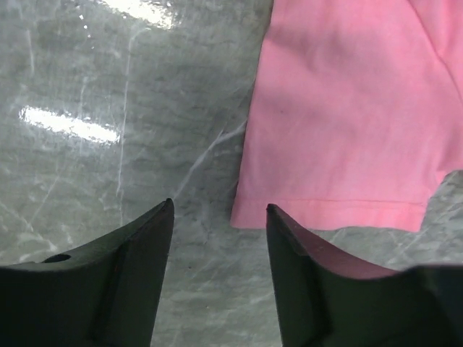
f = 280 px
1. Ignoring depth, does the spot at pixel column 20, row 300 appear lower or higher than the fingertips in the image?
In the image, the spot at pixel column 20, row 300 appears lower than the fingertips.
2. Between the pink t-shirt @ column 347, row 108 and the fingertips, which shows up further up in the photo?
The pink t-shirt @ column 347, row 108 is further up in the photo.
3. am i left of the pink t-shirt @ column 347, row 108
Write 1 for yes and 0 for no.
1
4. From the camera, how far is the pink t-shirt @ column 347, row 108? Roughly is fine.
It's 0.19 m away.
